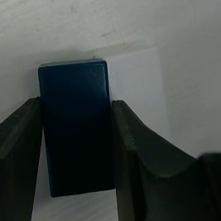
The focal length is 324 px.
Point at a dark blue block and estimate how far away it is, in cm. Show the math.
Location: (75, 133)
Opposite edges: (71, 61), (84, 193)
Size in pixels = √((84 − 71)² + (193 − 61)²) = 133 px
True size ≈ 5.9 cm
Distance from the camera = focal length × true size / size in pixels = 324 × 5.9 / 133 = 14.4 cm
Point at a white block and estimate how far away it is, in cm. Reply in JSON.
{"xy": [143, 85], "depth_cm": 17.7}
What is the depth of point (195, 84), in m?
0.186
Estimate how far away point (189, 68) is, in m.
0.184
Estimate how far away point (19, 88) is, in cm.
16.2
